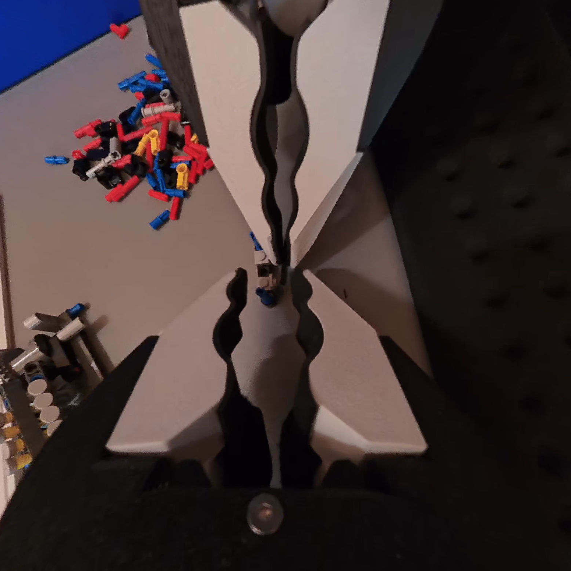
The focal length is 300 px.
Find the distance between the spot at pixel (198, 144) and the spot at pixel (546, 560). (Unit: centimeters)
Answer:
27.1 cm
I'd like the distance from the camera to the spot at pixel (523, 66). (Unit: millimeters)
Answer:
167 mm
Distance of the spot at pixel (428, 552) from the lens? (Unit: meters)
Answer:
0.044 m
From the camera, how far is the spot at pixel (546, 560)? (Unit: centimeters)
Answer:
10.5 cm
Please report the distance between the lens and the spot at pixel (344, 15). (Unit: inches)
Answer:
3.7 in
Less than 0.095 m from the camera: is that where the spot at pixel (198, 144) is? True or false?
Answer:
false
